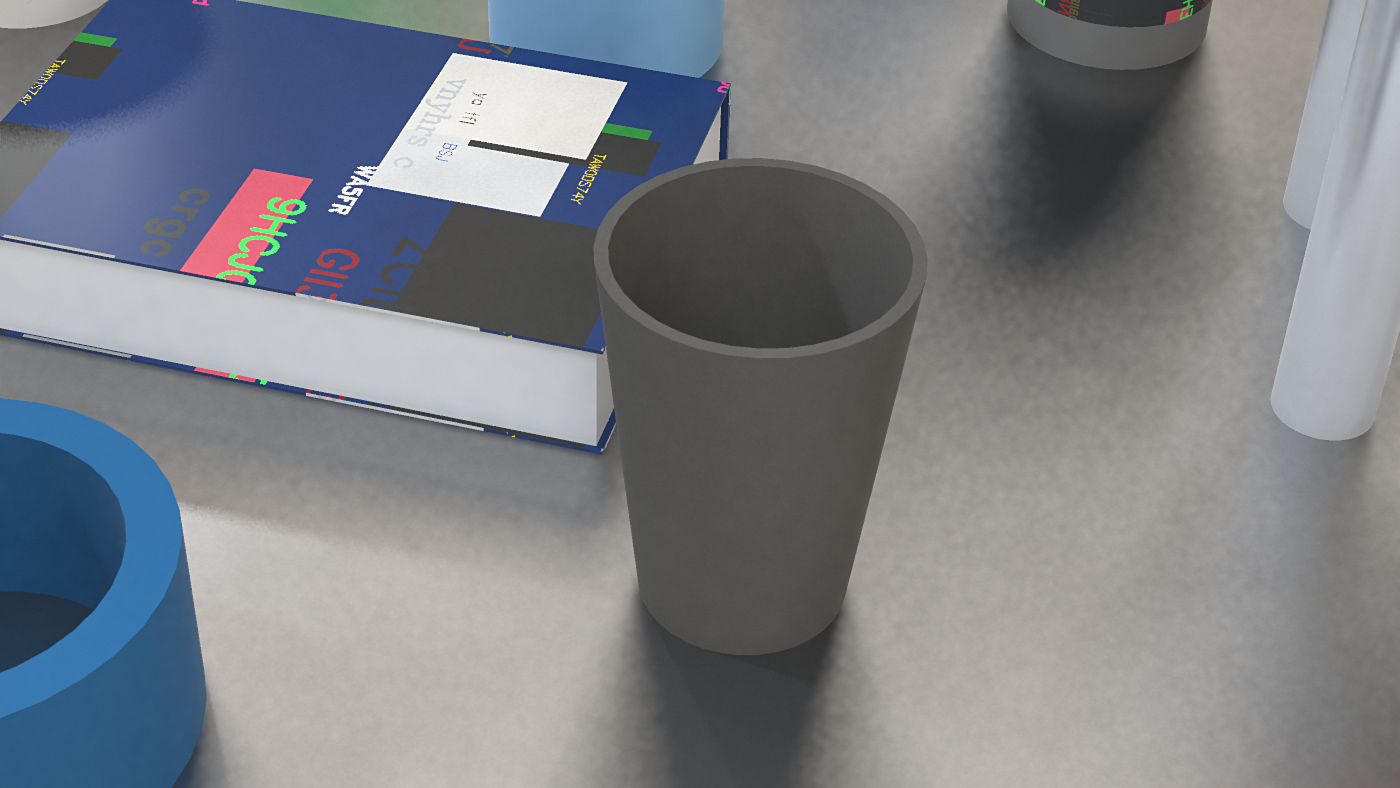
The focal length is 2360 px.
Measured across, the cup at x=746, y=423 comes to 6.0 centimeters.
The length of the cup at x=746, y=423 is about 10.8 centimeters.
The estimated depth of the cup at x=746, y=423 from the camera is 47.3 centimeters.
